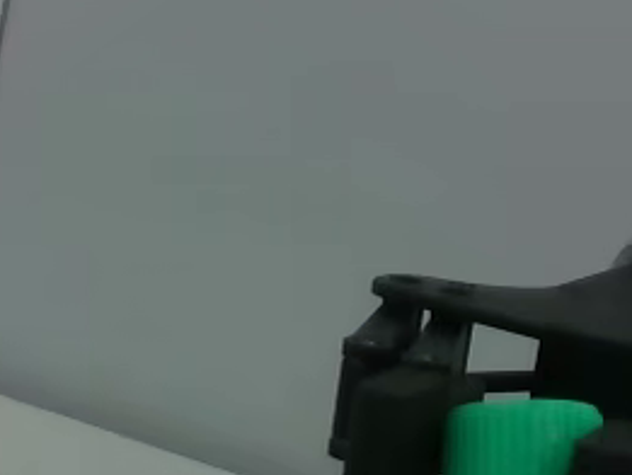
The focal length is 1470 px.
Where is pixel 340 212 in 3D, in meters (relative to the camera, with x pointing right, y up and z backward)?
(0.014, 0.014, -0.839)

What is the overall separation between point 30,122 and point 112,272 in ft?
0.328

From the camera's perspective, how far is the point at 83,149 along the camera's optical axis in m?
0.859

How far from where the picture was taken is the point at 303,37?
82.9cm

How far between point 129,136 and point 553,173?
0.238m

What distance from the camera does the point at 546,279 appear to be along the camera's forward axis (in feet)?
2.715

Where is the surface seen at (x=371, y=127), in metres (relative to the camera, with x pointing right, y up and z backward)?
(0.030, 0.060, -0.829)

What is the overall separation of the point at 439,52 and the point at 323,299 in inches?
5.92

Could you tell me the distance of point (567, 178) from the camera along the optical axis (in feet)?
2.684

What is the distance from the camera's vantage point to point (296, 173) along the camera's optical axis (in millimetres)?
839

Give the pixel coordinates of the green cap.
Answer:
(524,444)

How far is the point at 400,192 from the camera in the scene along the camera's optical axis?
83.2cm

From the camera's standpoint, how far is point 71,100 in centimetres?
85.6

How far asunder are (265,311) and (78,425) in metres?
0.128

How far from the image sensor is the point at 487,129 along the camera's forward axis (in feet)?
2.690
